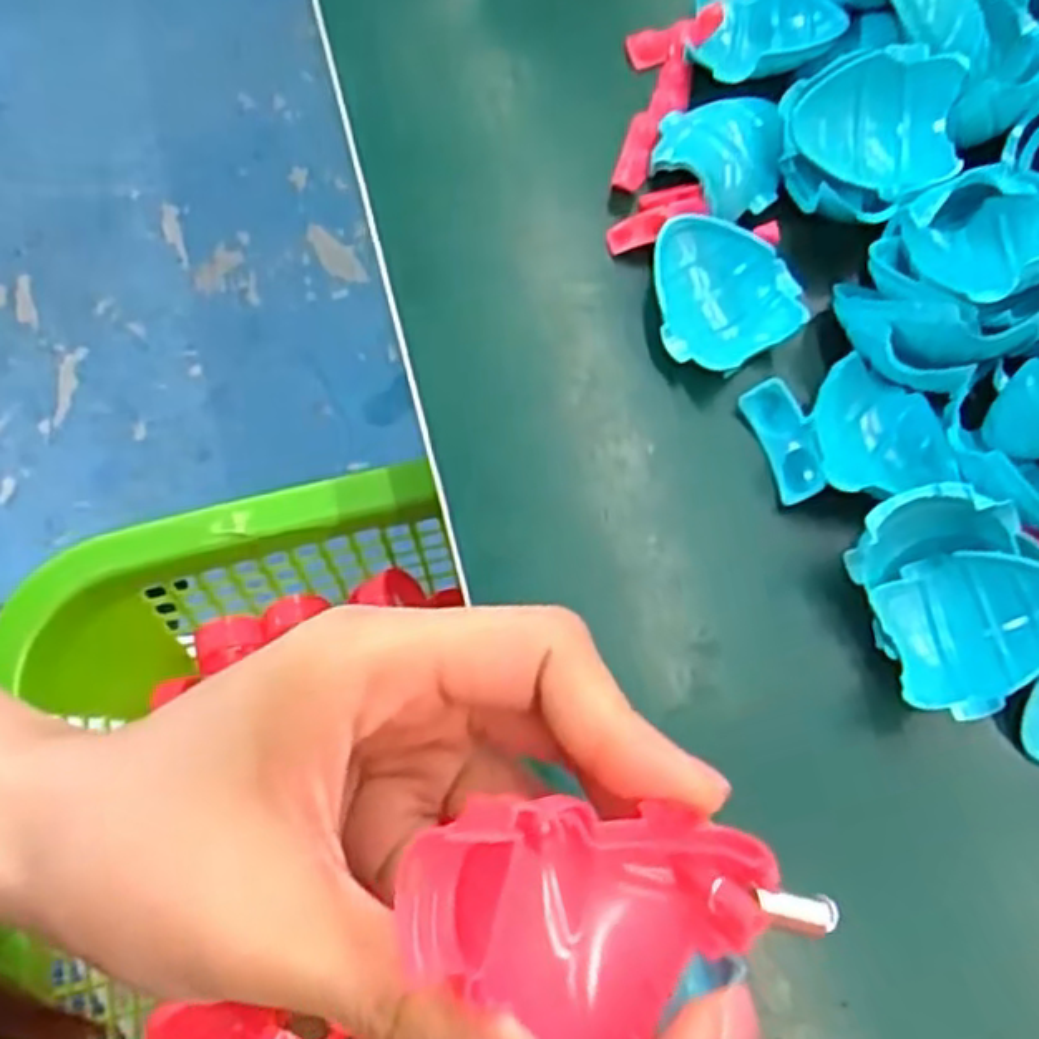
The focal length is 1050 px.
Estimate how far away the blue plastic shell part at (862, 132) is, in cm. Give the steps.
Opposite edges: (781, 159), (961, 159)
Actual size ≈ 5.0 cm
Size in pixels = 961 - 781 = 180 px
Depth = focal length * actual size / size in pixels = 1050 * 5.0 / 180 = 29.2 cm
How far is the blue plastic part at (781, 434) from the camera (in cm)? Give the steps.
Opposite edges: (761, 382), (814, 497)
Actual size ≈ 3.4 cm
Size in pixels = sqrt((814 - 761)^2 + (497 - 382)^2) = 127 px
Depth = focal length * actual size / size in pixels = 1050 * 3.4 / 127 = 28.1 cm
